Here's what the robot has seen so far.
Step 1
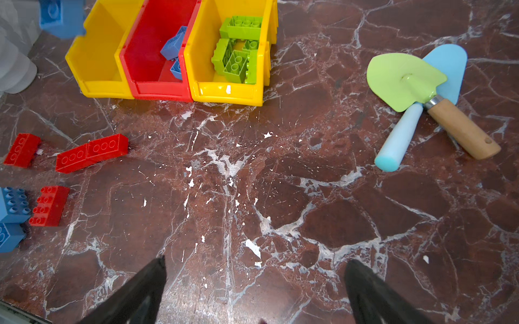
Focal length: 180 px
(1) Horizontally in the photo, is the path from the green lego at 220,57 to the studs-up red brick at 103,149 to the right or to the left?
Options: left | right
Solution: left
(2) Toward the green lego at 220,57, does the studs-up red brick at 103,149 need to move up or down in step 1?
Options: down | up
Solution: up
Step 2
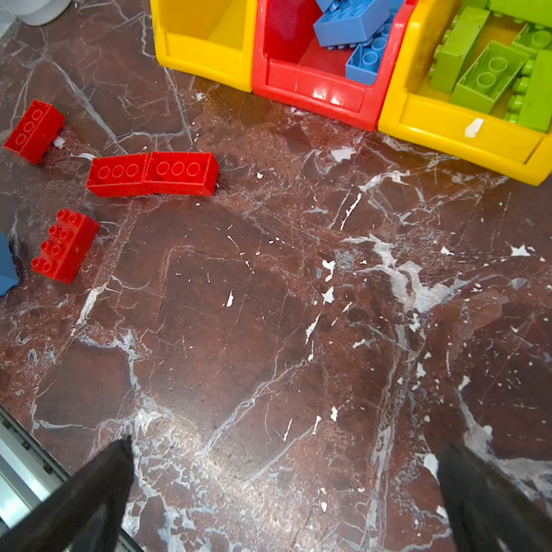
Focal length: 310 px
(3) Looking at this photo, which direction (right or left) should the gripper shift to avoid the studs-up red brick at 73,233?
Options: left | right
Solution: right
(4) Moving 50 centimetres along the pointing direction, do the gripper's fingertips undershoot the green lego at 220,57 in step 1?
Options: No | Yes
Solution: No
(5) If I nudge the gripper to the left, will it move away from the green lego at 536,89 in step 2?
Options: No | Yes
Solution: Yes
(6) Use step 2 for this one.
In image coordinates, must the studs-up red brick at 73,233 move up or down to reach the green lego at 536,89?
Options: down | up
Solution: up
